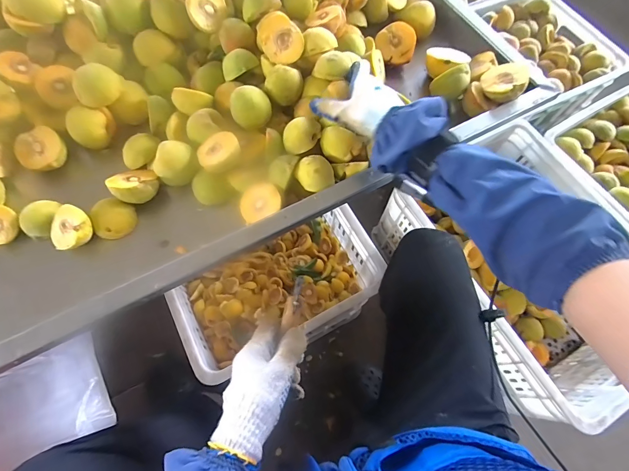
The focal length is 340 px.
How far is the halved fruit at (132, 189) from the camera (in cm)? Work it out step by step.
Endpoints: (109, 192), (158, 180)
True span ~ 7.0 cm
Span in pixels = sqrt((158 - 109)**2 + (192 - 180)**2) = 50 px
Distance = focal length * true span / span in pixels = 340 * 7.0 / 50 = 47.6 cm
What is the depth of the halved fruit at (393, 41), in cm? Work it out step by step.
Endpoints: (397, 21), (396, 66)
True span ~ 8.0 cm
Span in pixels = sqrt((397 - 396)**2 + (66 - 21)**2) = 45 px
Distance = focal length * true span / span in pixels = 340 * 8.0 / 45 = 60.4 cm
